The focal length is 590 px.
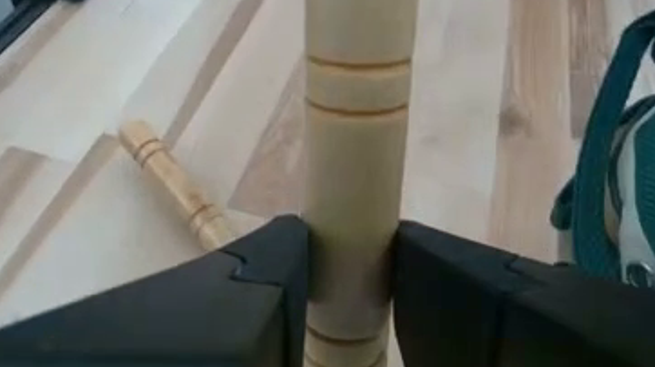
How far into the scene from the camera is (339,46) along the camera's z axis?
84 mm

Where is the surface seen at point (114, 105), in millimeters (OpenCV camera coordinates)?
(-128, -47, 346)

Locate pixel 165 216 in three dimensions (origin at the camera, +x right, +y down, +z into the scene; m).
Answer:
(-0.083, 0.017, 0.300)

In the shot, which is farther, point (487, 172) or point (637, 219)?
point (487, 172)

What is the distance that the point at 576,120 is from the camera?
37.4 cm

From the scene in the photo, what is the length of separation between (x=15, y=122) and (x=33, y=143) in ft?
0.076

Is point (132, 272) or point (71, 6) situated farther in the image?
point (71, 6)

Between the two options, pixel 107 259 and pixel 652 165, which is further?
pixel 107 259

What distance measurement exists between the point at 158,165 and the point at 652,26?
22.0 cm

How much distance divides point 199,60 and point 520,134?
0.207 m

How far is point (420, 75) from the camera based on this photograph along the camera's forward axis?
0.388 meters

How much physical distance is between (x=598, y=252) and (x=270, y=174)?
18.4 centimetres

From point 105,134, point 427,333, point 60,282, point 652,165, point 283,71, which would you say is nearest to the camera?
point 427,333

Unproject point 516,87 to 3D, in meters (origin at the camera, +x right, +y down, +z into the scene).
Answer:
(0.123, -0.063, 0.388)

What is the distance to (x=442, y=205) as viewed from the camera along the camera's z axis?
32.1cm

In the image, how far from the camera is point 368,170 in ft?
0.302

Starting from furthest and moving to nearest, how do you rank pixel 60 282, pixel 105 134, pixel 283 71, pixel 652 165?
pixel 283 71 > pixel 105 134 > pixel 60 282 > pixel 652 165

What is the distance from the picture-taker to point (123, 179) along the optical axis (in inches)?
12.27

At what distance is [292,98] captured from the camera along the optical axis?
14.32 inches

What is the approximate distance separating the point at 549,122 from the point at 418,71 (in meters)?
0.087

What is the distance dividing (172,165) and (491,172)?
0.577 feet

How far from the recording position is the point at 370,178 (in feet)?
0.304

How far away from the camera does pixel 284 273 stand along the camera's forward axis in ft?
0.225
